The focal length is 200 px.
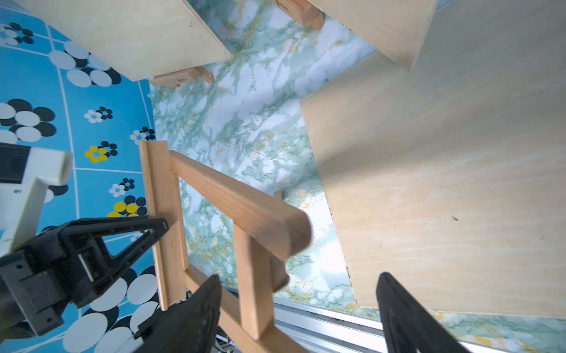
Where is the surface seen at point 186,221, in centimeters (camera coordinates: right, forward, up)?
(-28.3, 52.0, -11.9)

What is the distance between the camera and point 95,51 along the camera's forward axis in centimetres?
45.4

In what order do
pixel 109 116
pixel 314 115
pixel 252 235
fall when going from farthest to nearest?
pixel 109 116 > pixel 314 115 > pixel 252 235

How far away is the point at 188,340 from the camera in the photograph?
0.07 m

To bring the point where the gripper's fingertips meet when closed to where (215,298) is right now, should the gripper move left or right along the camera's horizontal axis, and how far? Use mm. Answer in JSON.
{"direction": "left", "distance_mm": 36}

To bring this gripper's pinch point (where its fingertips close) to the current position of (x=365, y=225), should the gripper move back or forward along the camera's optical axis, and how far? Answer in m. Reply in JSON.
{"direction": "forward", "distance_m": 0.170}

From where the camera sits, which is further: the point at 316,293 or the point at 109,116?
the point at 109,116

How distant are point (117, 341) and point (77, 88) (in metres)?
0.66

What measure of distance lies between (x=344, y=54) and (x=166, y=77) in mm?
387

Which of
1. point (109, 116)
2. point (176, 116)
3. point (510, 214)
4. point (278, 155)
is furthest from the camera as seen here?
point (109, 116)

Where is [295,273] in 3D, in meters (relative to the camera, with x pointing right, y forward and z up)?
(0.002, 0.333, -0.158)

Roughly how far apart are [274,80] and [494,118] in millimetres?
296

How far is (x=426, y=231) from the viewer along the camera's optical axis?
22.8 centimetres

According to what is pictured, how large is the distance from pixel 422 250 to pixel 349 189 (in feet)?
0.35

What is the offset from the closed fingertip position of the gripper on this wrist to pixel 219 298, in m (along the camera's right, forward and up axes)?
(-0.035, -0.003, -0.004)

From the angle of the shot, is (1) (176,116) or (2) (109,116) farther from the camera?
(2) (109,116)

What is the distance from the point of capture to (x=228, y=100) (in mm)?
416

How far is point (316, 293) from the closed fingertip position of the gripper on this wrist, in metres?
0.25

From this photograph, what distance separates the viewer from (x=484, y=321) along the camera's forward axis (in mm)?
204

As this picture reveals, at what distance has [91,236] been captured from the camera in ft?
0.62

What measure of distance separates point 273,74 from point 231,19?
0.17 metres

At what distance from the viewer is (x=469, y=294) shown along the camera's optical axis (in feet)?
0.68

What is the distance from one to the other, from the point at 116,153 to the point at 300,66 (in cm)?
62.0

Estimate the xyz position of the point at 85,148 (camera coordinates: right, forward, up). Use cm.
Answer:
(-57.2, 54.2, 6.2)

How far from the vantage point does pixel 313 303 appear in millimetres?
316

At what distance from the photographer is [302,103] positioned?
1.029 ft

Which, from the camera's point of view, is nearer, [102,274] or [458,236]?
[102,274]
